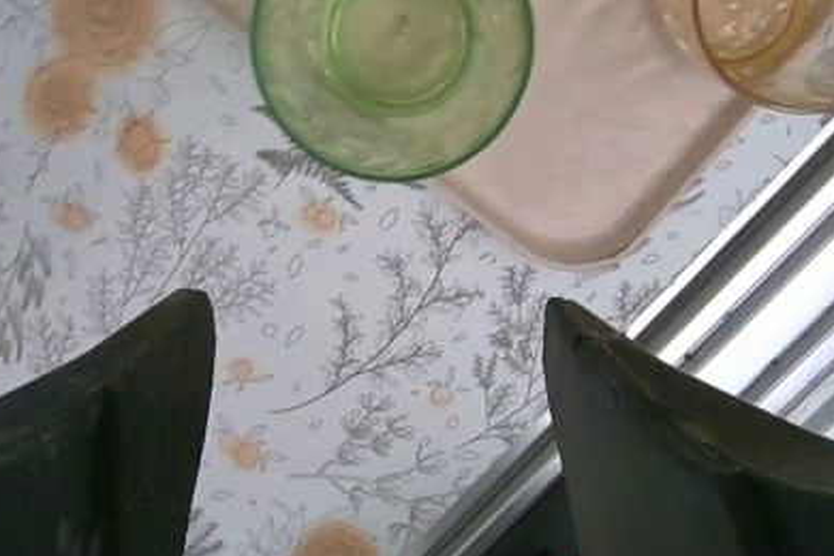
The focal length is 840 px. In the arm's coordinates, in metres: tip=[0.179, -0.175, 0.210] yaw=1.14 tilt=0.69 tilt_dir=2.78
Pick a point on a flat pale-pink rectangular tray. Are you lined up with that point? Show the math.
Flat pale-pink rectangular tray: pixel (591, 118)
Spot straight below the gripper: (410, 160)
Offset right in the picture ~ 0.072 m
Offset up in the picture ~ 0.018 m
Picture right, in the arm's axes = (cos(yaw), sin(yaw)) = (cos(1.14), sin(1.14)) = (0.418, 0.909)
Picture up, in the arm's axes = (-sin(yaw), cos(yaw)) = (-0.909, 0.418)
Move = offset right * picture right + offset up * picture up = 0.072 * (0.418, 0.909) + 0.018 * (-0.909, 0.418) = (0.014, 0.073) m
New position = tip + move = (0.179, -0.175) + (0.014, 0.073) = (0.193, -0.102) m
Length of the move = sqrt(0.014**2 + 0.073**2) = 0.074 m
Lined up (within 0.02 m)? 0.074 >= 0.02, so no
